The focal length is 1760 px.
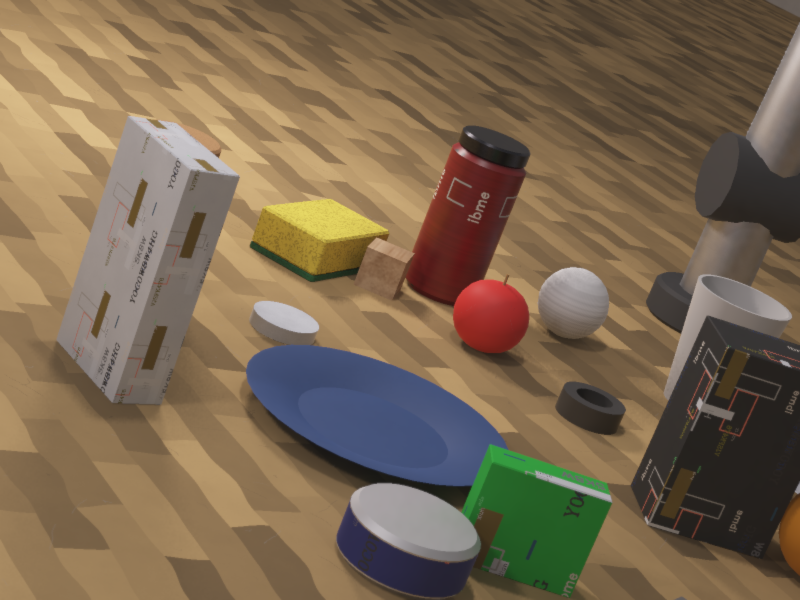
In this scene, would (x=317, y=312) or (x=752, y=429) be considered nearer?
(x=752, y=429)

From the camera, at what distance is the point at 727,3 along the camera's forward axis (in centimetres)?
493.1

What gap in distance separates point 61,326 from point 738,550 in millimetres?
517

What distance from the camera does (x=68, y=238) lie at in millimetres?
1405

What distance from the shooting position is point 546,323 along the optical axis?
1609 mm

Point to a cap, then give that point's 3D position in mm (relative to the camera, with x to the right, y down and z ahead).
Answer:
(283,323), at (-90, 18, 1367)

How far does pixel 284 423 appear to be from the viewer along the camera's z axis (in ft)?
4.014

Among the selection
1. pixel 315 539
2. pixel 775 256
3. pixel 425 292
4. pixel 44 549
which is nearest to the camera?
pixel 44 549

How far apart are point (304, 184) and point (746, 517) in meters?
0.665

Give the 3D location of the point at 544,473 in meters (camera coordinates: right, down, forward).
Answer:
(0.091, 0.109, 1.109)

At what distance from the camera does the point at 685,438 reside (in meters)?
1.264

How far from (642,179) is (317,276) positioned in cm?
96.1

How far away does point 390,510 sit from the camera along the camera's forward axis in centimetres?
107.2

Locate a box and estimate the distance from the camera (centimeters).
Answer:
[726, 442], 126.5 centimeters

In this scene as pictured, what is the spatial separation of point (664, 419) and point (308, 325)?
286mm

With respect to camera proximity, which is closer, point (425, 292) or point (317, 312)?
point (317, 312)

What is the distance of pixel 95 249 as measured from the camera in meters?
1.183

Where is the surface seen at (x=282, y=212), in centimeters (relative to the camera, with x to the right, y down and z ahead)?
(-10.2, -7.6, 153.1)

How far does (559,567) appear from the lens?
3.681 ft
